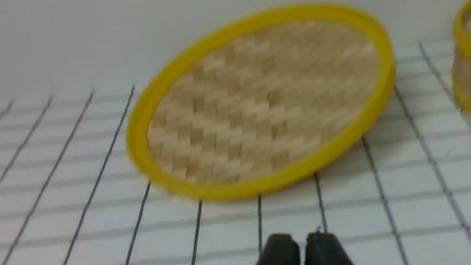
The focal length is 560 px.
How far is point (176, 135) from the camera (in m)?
0.525
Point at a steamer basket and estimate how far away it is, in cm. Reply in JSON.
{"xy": [260, 104], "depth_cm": 53.4}
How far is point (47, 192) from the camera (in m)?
0.481
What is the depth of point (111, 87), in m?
0.643
